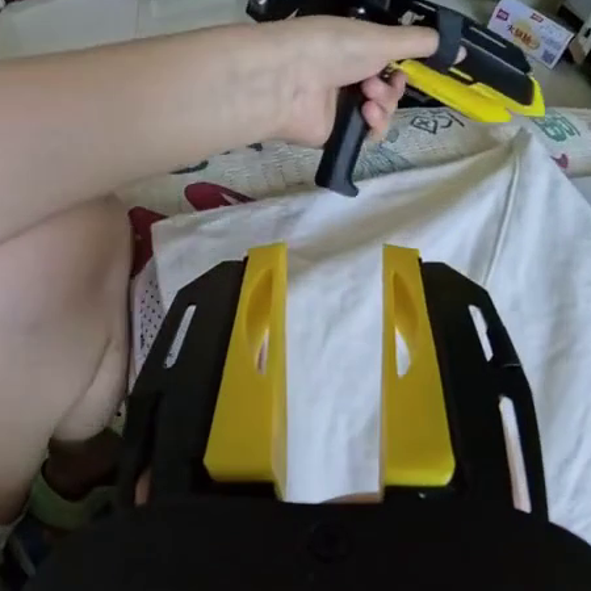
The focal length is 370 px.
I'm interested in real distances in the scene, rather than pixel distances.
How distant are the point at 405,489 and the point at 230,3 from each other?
2.113 meters

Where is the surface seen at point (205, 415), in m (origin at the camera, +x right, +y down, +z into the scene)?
(-0.019, 0.024, 0.074)

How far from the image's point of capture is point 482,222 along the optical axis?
319 mm

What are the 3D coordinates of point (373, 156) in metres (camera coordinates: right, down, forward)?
(0.077, -0.140, 0.356)

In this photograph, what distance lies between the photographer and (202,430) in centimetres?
7.1

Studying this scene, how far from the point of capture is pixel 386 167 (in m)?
0.349

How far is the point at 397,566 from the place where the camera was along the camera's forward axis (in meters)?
0.044

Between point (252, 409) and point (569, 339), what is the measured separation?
0.324 metres

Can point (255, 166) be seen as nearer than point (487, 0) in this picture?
Yes

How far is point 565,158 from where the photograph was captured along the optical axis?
1.299 feet

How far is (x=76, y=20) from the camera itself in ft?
4.919

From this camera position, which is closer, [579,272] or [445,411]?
[445,411]

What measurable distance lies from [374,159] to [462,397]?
328 millimetres

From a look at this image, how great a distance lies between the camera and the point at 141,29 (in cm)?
142.7

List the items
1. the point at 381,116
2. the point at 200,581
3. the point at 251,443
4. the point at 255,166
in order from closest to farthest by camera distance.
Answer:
the point at 200,581
the point at 251,443
the point at 381,116
the point at 255,166

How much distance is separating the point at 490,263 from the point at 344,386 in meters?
0.174

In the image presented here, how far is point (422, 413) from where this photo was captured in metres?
0.070

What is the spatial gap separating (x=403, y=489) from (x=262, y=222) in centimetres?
26.4

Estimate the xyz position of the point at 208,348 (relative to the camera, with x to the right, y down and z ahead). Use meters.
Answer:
(-0.021, 0.012, 0.087)

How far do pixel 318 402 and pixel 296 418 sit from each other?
0.019 meters

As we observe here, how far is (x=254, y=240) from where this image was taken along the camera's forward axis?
29.4 cm

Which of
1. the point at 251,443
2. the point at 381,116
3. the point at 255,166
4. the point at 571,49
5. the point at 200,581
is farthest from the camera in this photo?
the point at 571,49

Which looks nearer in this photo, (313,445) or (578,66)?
(313,445)
